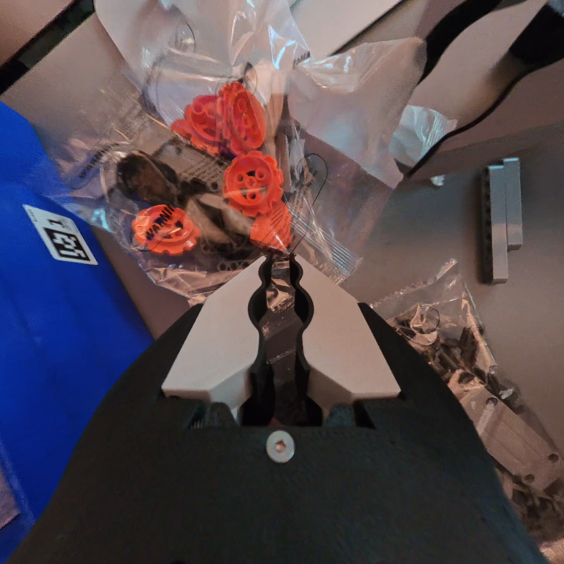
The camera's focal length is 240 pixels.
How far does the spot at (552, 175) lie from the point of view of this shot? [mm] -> 143 millimeters.
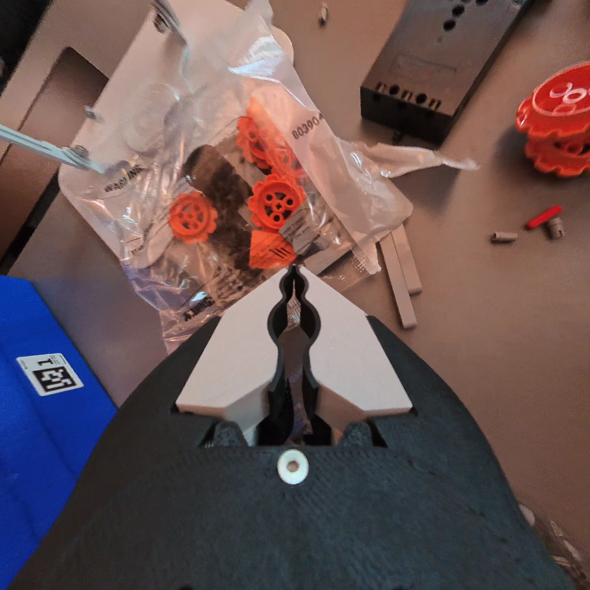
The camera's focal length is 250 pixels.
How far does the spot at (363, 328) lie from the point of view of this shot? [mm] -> 89 millimeters.
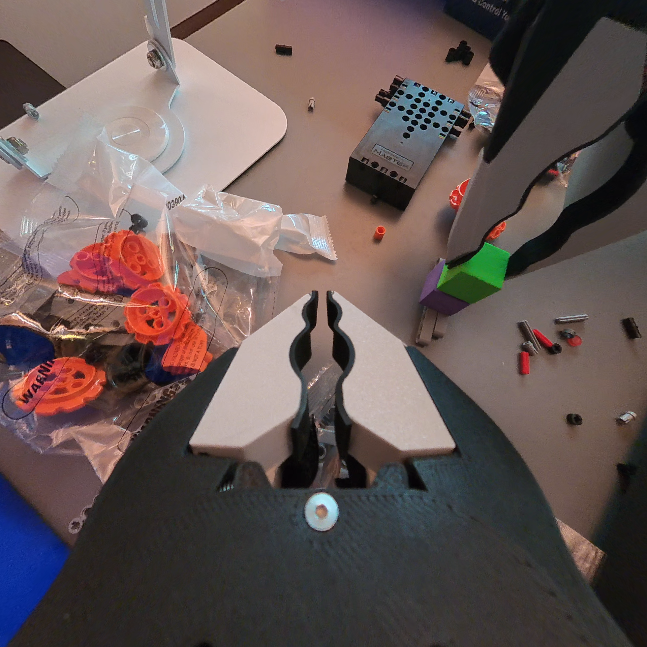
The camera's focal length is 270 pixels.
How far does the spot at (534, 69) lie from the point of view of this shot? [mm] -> 82 millimeters.
